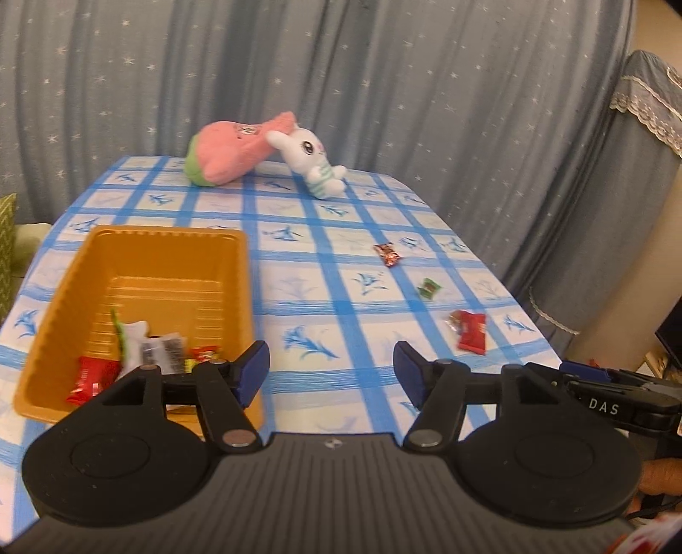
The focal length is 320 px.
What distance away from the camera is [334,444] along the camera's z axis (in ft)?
0.192

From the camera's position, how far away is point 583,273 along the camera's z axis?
1044 mm

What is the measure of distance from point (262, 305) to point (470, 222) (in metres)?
1.102

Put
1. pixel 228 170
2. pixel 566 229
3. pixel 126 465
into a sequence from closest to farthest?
pixel 126 465 < pixel 228 170 < pixel 566 229

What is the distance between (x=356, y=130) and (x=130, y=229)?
2.181ft

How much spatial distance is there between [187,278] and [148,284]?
5.4cm

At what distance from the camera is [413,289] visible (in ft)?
1.604

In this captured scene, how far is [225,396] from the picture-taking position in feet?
0.251

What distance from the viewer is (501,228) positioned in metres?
1.201

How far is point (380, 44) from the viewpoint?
2.212 feet

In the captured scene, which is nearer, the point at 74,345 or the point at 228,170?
the point at 74,345

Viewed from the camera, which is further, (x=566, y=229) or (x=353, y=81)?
(x=566, y=229)

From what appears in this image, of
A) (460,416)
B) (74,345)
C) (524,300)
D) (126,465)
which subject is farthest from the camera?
(524,300)

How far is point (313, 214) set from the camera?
2.003 ft

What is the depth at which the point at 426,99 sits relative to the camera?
0.854 m

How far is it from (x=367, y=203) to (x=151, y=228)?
18.90 inches

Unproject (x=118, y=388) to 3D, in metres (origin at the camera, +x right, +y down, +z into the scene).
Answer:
(-0.062, 0.035, 0.073)

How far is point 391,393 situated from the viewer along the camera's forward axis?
323 millimetres

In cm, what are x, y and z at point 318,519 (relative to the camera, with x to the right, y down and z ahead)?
(-0.2, 4.0, 4.0)

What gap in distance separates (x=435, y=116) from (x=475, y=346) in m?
0.777

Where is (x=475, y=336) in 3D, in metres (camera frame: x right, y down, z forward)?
(0.195, 0.090, 0.396)

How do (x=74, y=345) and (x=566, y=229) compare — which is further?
(x=566, y=229)

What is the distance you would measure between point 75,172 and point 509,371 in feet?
3.525
